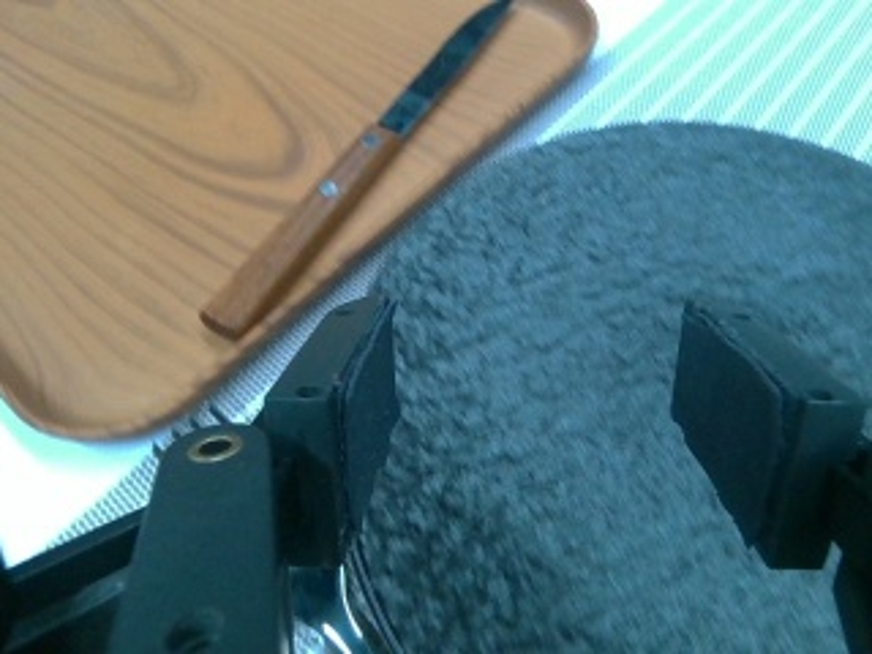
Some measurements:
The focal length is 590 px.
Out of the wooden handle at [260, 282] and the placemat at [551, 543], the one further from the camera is the wooden handle.
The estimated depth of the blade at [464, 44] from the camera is 0.26 m.
